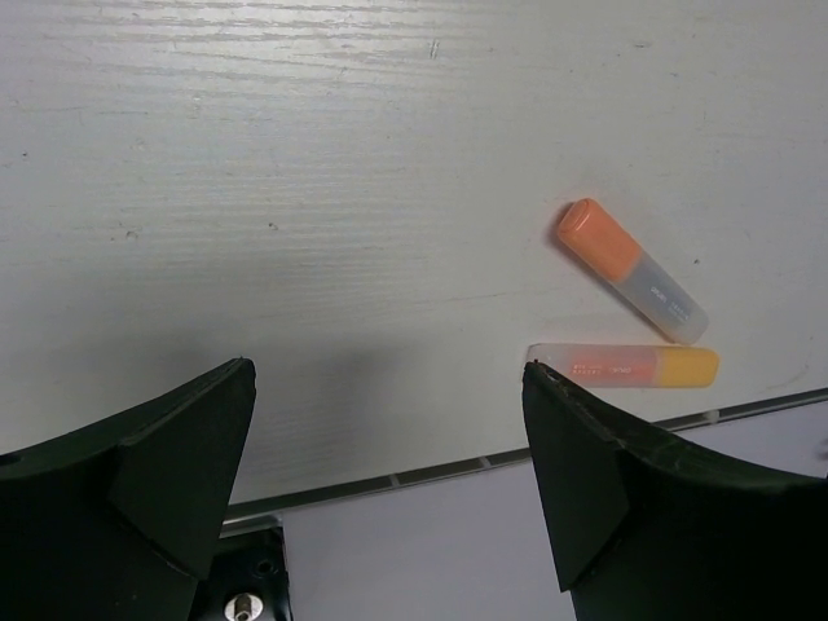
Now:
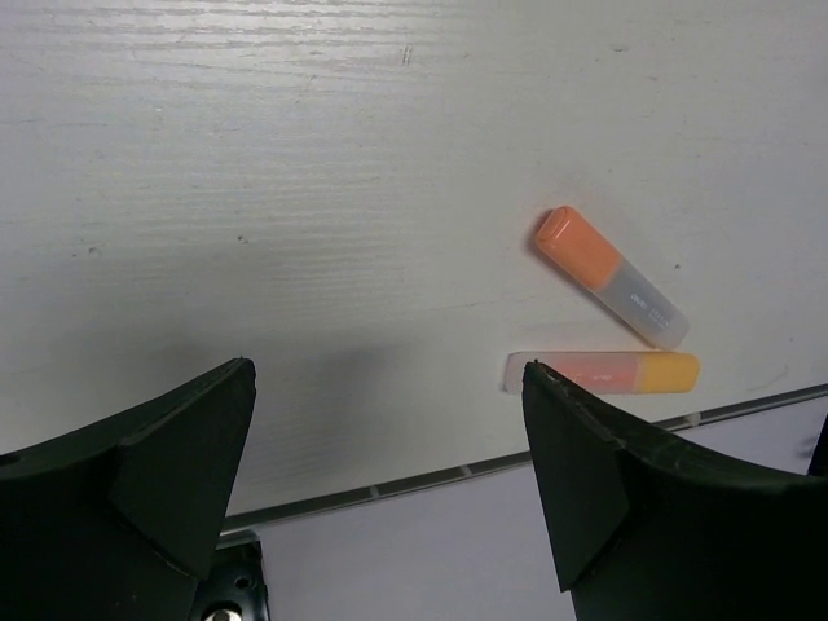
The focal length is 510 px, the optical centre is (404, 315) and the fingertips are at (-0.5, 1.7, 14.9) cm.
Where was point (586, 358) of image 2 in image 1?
[606, 351]
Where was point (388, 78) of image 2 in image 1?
[416, 71]
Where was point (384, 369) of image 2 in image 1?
[401, 361]
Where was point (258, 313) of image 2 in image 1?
[281, 301]
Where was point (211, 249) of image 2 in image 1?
[242, 235]
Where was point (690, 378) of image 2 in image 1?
[709, 374]
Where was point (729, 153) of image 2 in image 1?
[748, 149]
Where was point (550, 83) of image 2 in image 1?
[572, 78]
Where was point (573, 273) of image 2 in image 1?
[594, 265]
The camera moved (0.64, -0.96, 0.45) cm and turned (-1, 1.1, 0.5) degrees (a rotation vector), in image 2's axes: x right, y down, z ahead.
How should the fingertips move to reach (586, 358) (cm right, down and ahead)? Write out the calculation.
Same point in image 1: (606, 351)
Lens distortion: small
With the camera's turn undone = (606, 351) rotated by (1, -1.1, -0.5) degrees = (595, 340)
Disparity in y = 340 - 358 = -18 px
Pixels from centre = 340 - 315 = 25 px
Depth = (focal length * move down - pixels from centre * move ahead) / disparity = (510 * (-0.96) - 25 * 0.45) / (-18) = (-489.6 - 11.25) / (-18) = -500.85 / (-18) = 27.8 cm
Right of the camera = (x - centre x) * depth / focal length = (586 - 404) * 27.8 / 510 = 9.9 cm
Down from the camera = (y - centre y) * depth / focal length = (358 - 315) * 27.8 / 510 = 2.3 cm
Offset = (right, down, depth) - fingertips = (9.9, 2.3, 27.8) - (-0.5, 1.7, 14.9) = (10.4, 0.6, 12.9) cm
Is that point where the fingertips would close? no
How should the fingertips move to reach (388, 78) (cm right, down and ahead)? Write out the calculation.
Same point in image 1: (416, 71)
Lens distortion: small
With the camera's turn undone = (416, 71) rotated by (1, -1.1, -0.5) degrees = (404, 60)
Disparity in y = 60 - 78 = -18 px
Pixels from centre = 60 - 315 = -255 px
Depth = (focal length * move down - pixels from centre * move ahead) / disparity = (510 * (-0.96) - (-255) * 0.45) / (-18) = (-489.6 - (-114.75)) / (-18) = -374.85 / (-18) = 20.8 cm
Right of the camera = (x - centre x) * depth / focal length = (388 - 404) * 20.8 / 510 = -0.7 cm
Down from the camera = (y - centre y) * depth / focal length = (78 - 315) * 20.8 / 510 = -9.7 cm
Offset = (right, down, depth) - fingertips = (-0.7, -9.7, 20.8) - (-0.5, 1.7, 14.9) = (-0.2, -11.4, 5.9) cm
Is that point where the fingertips would close? no
